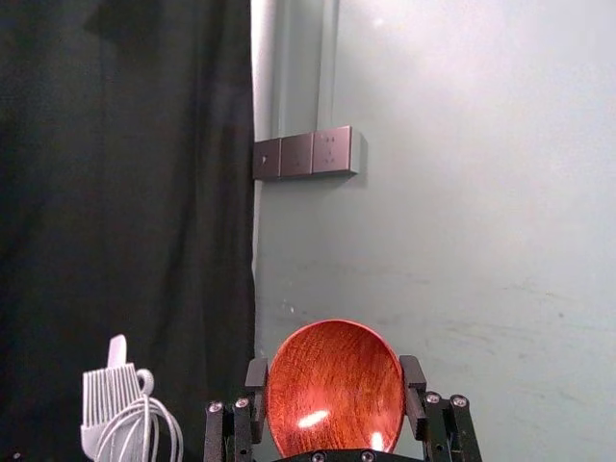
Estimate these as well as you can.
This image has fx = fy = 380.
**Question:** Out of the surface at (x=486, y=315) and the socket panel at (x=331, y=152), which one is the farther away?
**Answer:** the socket panel at (x=331, y=152)

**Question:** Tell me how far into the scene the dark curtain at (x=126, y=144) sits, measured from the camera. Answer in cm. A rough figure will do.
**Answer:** approximately 76 cm

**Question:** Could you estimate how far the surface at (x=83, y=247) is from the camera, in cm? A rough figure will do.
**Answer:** approximately 72 cm

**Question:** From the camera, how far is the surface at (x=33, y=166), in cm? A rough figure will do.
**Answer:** approximately 66 cm

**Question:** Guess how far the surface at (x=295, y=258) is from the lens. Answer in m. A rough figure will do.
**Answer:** approximately 0.85 m

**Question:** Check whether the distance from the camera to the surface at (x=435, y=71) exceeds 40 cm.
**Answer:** yep

